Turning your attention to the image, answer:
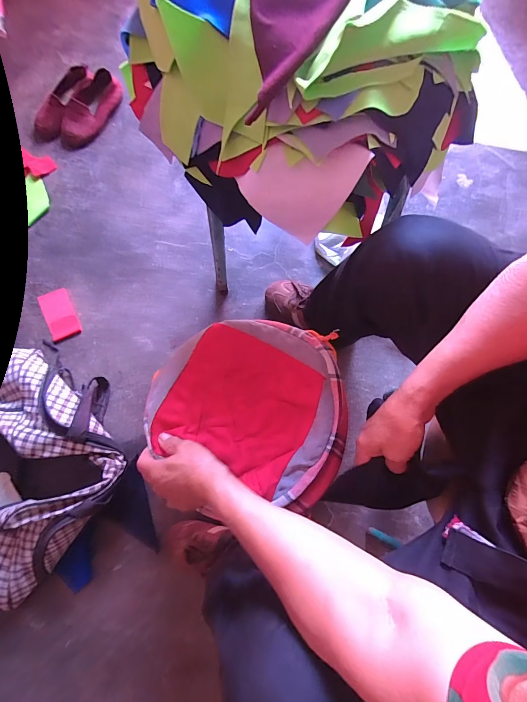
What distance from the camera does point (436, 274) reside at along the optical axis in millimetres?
356

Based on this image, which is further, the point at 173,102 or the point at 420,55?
the point at 173,102

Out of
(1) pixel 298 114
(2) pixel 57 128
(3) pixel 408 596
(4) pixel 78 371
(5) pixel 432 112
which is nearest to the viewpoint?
(3) pixel 408 596

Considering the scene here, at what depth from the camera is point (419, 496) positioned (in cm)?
38.5

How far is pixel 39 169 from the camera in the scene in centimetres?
88.1

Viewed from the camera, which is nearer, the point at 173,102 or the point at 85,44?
the point at 173,102

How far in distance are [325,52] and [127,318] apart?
646mm

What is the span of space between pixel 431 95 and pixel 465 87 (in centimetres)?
5.9

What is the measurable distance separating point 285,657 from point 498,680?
15.3 centimetres

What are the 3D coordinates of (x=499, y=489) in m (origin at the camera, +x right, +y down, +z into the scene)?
(0.215, 0.126, 0.306)

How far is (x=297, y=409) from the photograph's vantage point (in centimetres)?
46.1

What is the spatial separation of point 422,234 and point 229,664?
0.43 meters

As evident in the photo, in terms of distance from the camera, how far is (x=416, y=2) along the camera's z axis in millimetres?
309

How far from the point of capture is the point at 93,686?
23.81 inches

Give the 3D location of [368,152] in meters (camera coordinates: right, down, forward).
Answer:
(0.104, -0.197, 0.334)

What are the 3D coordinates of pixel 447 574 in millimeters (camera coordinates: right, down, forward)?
(166, 202, 303)

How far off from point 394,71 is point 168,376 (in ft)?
1.38

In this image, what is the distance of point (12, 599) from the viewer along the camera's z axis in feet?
1.96

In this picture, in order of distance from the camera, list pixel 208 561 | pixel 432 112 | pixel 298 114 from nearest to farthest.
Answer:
pixel 298 114
pixel 432 112
pixel 208 561

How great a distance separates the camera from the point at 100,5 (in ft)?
3.36

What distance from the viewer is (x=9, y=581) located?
589 millimetres

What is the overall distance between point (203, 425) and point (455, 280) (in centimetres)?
35.2

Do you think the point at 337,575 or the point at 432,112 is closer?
the point at 337,575
